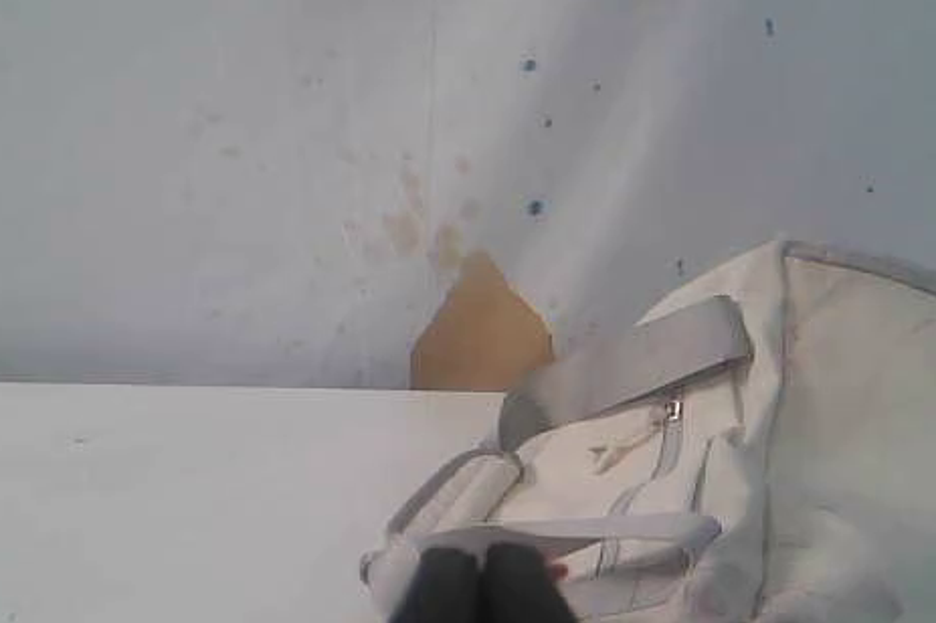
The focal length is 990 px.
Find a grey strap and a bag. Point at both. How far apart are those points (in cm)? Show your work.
Grey strap: pixel (698, 340), depth ≈ 54.7 cm
Bag: pixel (791, 619), depth ≈ 33.0 cm
Offset across the image ≈ 9.4 cm
Depth offset = 54.7 − 33.0 = 21.7 cm
Straight-line distance = √(offset across the image² + depth offset²) = √(9.4² + 21.7²) = 23.6 cm
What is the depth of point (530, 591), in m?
0.102
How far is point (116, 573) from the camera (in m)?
0.528
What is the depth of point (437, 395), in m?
0.764
